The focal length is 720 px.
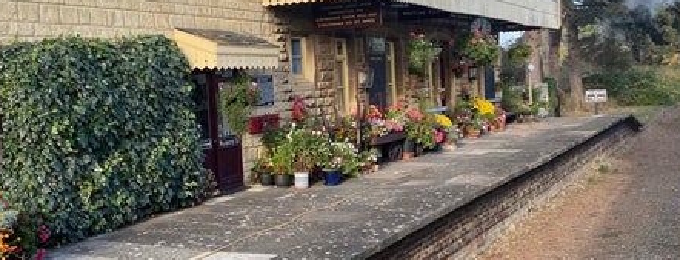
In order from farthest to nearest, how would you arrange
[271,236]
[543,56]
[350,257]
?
[543,56] > [271,236] > [350,257]

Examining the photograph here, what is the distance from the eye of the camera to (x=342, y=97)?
12.1 meters

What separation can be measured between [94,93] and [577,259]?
5577 mm

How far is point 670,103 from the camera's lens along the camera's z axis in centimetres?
3264

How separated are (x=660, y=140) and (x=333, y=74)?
12.2m

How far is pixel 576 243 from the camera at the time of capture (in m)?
9.07

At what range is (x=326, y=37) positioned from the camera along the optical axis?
1156cm

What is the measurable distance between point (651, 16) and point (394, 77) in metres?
20.2

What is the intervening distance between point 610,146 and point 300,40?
968 centimetres

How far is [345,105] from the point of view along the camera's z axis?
12142 mm

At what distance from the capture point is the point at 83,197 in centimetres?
686

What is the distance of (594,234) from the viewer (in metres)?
9.50

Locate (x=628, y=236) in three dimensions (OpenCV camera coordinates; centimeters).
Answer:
(365, 134, 927)

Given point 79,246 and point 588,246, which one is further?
point 588,246

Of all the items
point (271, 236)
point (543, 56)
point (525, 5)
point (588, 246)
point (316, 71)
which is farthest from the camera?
point (543, 56)

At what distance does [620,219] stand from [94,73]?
7.37 meters

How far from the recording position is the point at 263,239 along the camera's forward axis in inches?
259

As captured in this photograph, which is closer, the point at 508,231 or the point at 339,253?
the point at 339,253

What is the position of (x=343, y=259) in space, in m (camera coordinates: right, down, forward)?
(0.03, 1.00, 5.62)

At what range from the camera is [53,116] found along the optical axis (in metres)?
6.57

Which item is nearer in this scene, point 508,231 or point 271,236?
point 271,236

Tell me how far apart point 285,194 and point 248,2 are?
9.29 ft

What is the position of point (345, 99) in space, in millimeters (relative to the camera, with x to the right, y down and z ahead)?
(87, -517, 12149)
